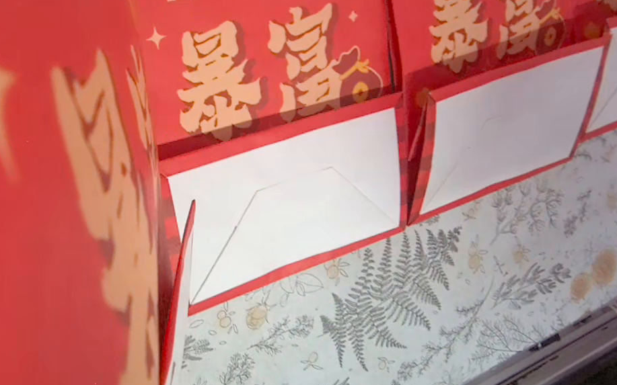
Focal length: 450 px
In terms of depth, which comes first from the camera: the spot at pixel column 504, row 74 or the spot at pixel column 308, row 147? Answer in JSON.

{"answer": "spot at pixel column 308, row 147"}

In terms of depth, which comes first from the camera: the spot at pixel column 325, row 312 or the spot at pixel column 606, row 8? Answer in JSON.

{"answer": "spot at pixel column 325, row 312"}

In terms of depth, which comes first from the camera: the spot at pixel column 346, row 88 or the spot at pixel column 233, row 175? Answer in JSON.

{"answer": "spot at pixel column 233, row 175"}

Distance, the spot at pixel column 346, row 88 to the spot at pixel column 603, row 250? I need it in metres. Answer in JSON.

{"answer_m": 0.36}

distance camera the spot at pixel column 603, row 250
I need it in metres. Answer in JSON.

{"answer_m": 0.57}

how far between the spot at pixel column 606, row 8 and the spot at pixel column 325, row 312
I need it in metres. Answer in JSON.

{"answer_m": 0.37}

